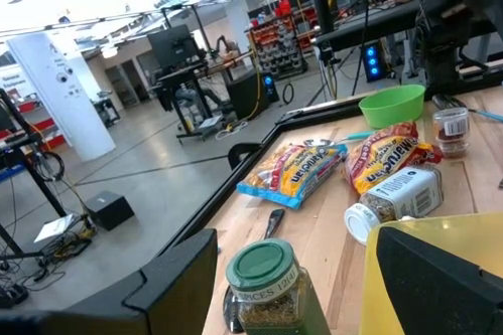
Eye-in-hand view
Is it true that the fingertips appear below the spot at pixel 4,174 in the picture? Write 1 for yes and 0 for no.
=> 1
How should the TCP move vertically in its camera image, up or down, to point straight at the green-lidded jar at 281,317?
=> down
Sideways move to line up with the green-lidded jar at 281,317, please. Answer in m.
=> left 0.002
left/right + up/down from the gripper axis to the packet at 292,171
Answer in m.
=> right 0.024, down 0.087
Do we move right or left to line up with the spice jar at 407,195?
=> right
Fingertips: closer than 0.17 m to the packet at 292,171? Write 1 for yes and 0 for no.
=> 0
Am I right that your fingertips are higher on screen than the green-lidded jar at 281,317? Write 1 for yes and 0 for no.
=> 1
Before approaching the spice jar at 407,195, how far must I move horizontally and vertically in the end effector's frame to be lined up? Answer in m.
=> right 0.129, down 0.067
